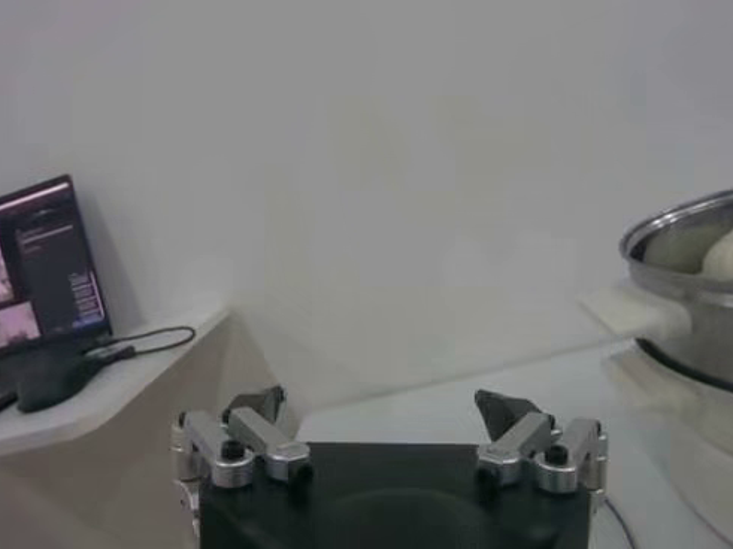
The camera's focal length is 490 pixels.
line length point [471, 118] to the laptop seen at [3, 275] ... 743 mm
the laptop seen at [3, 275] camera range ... 752 mm
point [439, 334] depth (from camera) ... 736 mm
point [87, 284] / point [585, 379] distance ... 723 mm
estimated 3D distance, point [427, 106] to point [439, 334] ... 327 mm
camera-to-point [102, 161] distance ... 736 mm
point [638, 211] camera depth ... 673 mm
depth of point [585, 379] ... 633 mm
